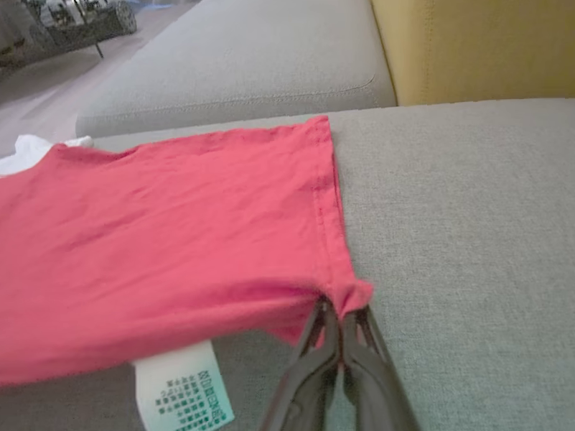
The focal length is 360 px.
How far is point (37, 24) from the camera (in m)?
2.238
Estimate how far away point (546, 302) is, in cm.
20.5
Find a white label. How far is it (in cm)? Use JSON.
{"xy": [181, 398], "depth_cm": 16.8}
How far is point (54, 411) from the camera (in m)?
0.184
